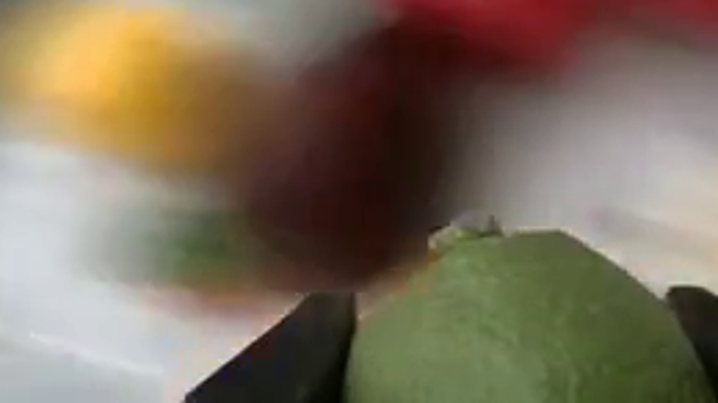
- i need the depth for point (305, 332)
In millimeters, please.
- The camera sees point (305, 332) at a depth of 94 millimeters.
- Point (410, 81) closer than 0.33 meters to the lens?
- Yes
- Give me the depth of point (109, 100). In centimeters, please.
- Measured from the camera, point (109, 100) is 29.2 centimeters away.
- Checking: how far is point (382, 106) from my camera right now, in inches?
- From the lens, point (382, 106) is about 8.8 inches away.
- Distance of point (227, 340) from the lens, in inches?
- The estimated depth of point (227, 340) from the camera is 11.3 inches.
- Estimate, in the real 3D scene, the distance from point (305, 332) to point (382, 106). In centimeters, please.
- The actual distance between point (305, 332) and point (382, 106) is close to 13.6 centimeters.
